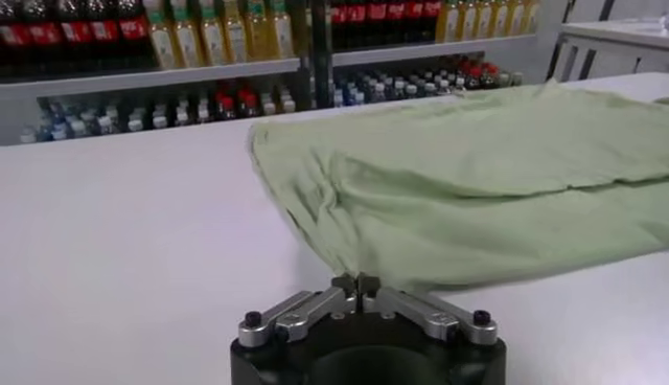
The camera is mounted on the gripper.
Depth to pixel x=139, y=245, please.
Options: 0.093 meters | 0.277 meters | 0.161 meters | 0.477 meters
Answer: 0.277 meters
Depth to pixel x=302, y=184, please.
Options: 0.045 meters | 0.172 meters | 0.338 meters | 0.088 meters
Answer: 0.338 meters
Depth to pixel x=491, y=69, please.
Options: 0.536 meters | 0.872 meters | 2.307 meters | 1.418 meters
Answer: 1.418 meters
